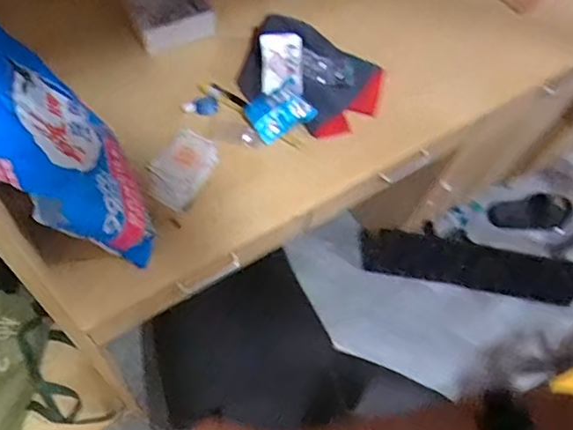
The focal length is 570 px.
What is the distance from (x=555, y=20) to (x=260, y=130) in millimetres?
633

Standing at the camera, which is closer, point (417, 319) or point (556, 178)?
point (417, 319)

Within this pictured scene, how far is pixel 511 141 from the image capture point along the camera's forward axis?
1.459 m

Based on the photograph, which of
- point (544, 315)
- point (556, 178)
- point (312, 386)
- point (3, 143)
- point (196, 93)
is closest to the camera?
point (3, 143)

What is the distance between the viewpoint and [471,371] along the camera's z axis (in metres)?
1.428

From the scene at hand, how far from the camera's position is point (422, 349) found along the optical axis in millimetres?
1440

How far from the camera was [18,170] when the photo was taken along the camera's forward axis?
0.531 m

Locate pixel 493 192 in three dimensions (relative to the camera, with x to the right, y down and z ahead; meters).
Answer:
(0.576, -0.063, 1.626)

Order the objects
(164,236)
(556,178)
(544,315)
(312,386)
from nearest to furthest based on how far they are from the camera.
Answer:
(164,236), (312,386), (544,315), (556,178)

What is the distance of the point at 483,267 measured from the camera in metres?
1.468

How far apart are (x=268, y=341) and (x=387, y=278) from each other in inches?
14.01

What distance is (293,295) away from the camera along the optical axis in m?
1.457

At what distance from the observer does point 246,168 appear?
848 millimetres

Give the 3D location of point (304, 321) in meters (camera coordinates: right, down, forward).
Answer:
(0.046, 0.267, 1.433)

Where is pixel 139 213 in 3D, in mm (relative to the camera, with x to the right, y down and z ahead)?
(-189, -2, 721)

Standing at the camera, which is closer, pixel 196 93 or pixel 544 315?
pixel 196 93

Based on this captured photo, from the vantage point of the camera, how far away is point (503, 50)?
1196 mm

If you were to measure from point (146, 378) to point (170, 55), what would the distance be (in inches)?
31.69

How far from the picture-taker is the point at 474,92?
136.0cm

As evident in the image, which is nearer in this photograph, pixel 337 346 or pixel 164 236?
pixel 164 236

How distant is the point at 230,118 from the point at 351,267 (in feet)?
2.507

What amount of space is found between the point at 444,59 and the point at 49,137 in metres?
0.949

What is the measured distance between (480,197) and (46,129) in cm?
128.9
